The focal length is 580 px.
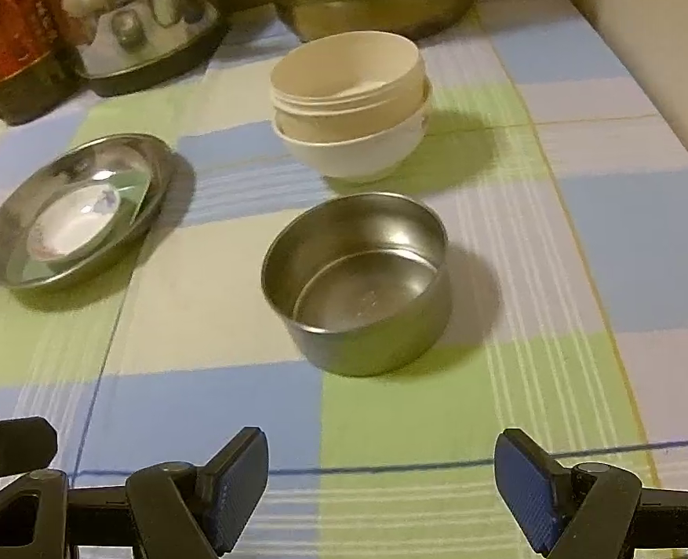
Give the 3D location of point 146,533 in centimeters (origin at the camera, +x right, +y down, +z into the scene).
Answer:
(-2.8, 3.5, 7.3)

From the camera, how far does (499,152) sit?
0.463 meters

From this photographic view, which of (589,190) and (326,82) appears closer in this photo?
(589,190)

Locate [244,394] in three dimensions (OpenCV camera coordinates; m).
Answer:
(-0.063, 0.072, 0.360)

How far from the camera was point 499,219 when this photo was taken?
1.347ft

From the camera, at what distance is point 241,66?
27.25 inches

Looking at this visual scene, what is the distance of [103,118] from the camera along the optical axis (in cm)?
69.8

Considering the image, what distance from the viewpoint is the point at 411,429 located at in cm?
31.5

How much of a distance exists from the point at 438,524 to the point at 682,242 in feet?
0.823

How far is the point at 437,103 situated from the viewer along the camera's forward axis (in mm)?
533

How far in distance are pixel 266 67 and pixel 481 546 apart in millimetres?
585

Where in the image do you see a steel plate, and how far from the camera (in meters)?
[76,210], 0.545 meters

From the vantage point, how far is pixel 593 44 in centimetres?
55.4

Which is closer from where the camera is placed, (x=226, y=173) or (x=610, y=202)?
(x=610, y=202)

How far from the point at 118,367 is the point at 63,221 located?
0.218m

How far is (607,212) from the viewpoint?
39.0cm

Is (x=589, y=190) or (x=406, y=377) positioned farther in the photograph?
(x=589, y=190)

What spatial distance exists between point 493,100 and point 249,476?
47.9 cm

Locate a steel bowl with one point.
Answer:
(357, 279)
